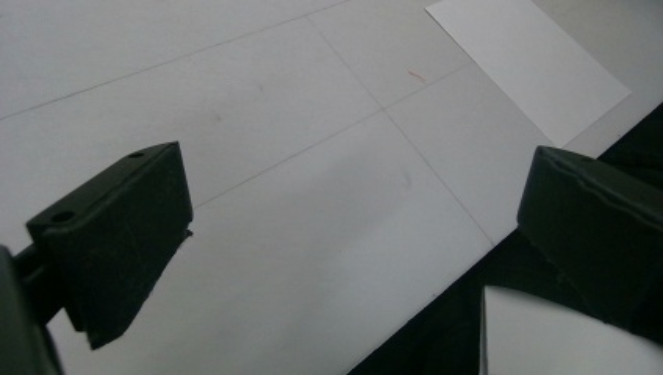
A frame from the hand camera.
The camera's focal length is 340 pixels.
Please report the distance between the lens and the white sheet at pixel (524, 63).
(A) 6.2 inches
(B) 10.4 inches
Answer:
B
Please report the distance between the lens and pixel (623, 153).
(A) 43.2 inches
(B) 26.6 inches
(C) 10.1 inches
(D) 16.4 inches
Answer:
C
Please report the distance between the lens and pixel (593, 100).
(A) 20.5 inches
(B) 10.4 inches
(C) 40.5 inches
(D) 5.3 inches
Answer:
B
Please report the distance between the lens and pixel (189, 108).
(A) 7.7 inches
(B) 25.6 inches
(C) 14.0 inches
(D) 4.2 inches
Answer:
A
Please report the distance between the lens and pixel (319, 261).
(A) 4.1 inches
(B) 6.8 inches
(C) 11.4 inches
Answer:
B
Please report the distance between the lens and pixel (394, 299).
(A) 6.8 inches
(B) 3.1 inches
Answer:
A
